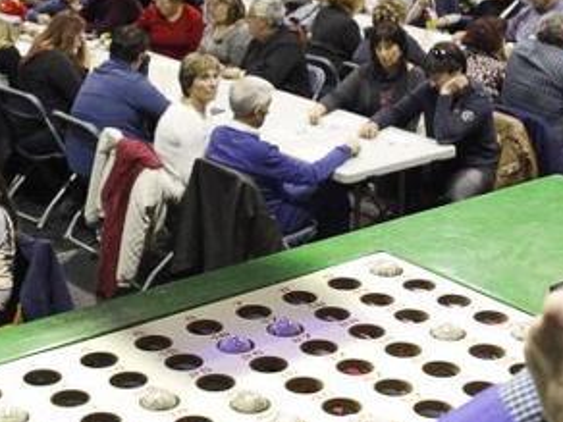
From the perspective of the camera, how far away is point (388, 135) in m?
6.25

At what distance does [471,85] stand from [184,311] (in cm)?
387

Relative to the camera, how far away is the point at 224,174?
4566 mm

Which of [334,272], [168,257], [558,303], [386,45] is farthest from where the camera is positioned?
[386,45]

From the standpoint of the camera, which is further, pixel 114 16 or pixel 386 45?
pixel 114 16

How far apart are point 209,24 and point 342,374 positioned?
5.90m

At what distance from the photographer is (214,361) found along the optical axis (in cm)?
225

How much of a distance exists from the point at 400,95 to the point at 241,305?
413 centimetres

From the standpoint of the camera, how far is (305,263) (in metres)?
2.66

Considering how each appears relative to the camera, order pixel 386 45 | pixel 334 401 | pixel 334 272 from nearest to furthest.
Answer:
pixel 334 401 < pixel 334 272 < pixel 386 45

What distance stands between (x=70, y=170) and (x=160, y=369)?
4.64 meters

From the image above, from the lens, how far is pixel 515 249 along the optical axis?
277cm

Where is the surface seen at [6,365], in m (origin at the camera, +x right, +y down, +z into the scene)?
(-0.45, 0.26, 2.25)

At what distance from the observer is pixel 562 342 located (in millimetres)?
1091

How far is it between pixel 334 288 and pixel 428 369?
0.36 meters

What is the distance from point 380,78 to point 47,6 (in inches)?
133

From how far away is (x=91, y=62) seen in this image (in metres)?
7.78

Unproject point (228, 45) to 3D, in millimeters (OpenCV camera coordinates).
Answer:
(-294, -916, 7504)

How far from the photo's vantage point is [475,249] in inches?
109

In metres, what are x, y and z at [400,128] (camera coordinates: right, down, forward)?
(0.56, -0.39, 6.40)

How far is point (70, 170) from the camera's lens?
266 inches

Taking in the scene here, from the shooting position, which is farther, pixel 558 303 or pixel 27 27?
pixel 27 27

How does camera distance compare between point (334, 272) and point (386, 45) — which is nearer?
point (334, 272)
